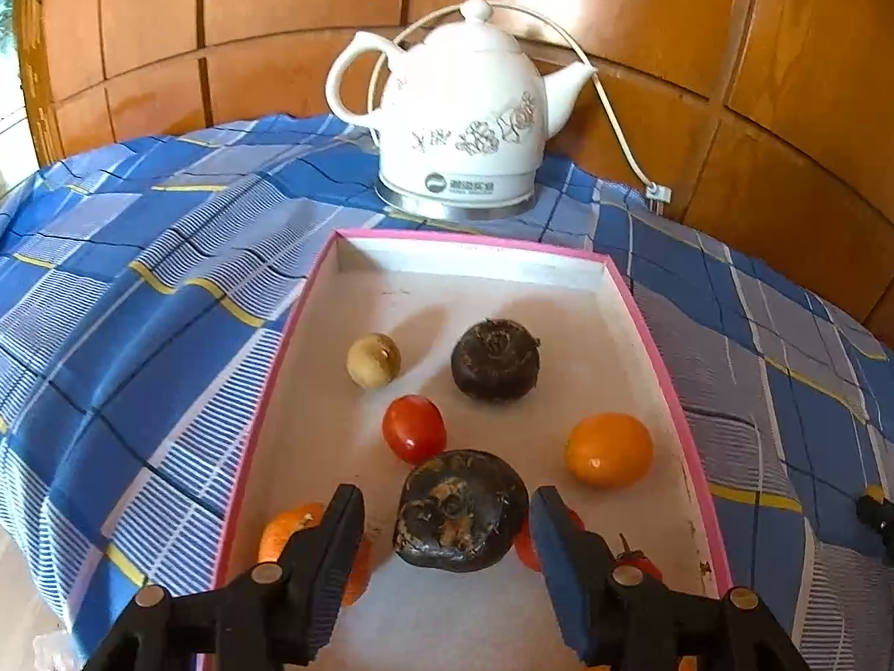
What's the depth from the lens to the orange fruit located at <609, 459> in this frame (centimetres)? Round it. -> Roughly 16cm.
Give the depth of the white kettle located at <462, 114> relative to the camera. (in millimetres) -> Its depth is about 262mm.
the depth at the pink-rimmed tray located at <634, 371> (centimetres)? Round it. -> I'd estimate 22cm.
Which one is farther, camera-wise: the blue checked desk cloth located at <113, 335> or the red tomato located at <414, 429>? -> That would be the blue checked desk cloth.
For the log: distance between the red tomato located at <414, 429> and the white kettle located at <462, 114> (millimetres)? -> Around 244mm, point to point.
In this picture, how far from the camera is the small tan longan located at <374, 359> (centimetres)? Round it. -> Roughly 19cm.
